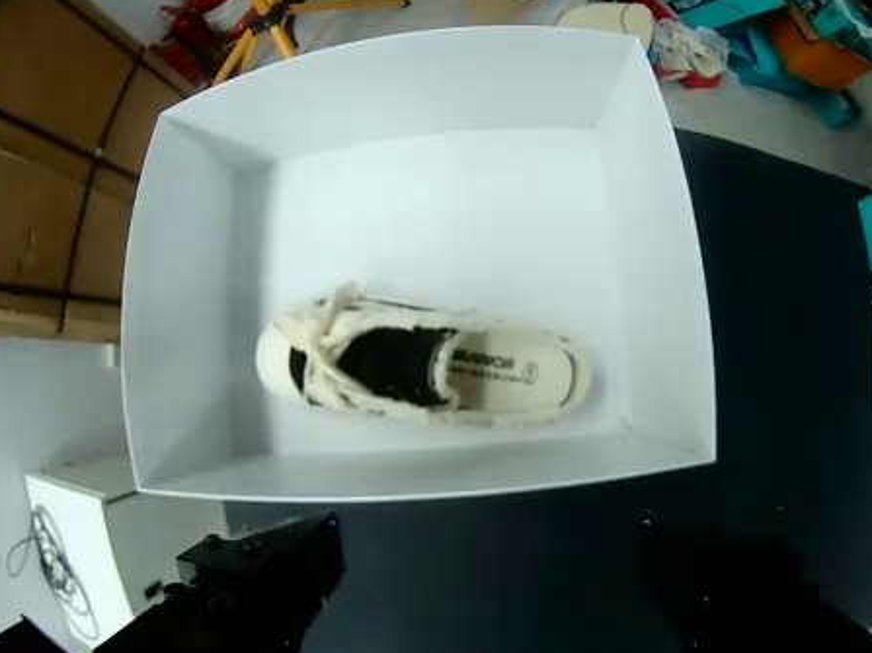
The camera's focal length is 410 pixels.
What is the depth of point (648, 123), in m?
0.23
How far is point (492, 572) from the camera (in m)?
0.34
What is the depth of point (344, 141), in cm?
32.8
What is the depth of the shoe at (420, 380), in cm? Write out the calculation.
Actual size ~ 7.1 cm
Opposite edges: (412, 419), (436, 311)
Size in the image = sqrt((436 - 412)**2 + (419 - 311)**2) = 111 px
Distance = focal length * actual size / size in the image = 410 * 7.1 / 111 = 26.2 cm
